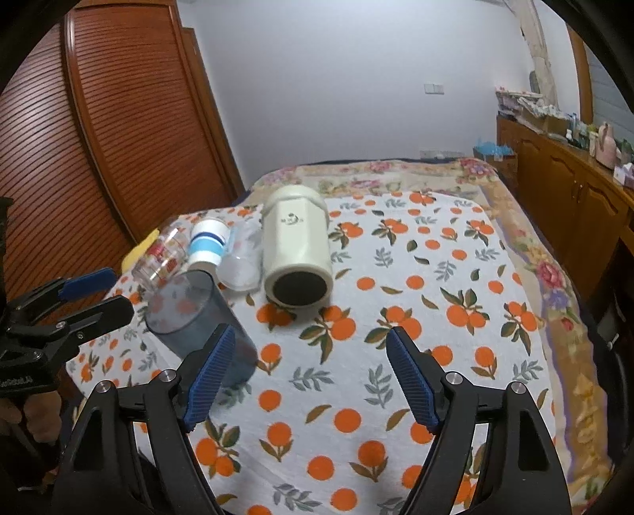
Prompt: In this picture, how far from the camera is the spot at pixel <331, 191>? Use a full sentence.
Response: From where the picture was taken, the spot at pixel <331, 191> is about 111.6 cm away.

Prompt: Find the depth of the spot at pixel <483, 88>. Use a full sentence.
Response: From the lens, the spot at pixel <483, 88> is about 124.4 cm away.

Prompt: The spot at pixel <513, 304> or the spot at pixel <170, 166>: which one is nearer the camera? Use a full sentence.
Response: Between the spot at pixel <513, 304> and the spot at pixel <170, 166>, the one more in the foreground is the spot at pixel <513, 304>.

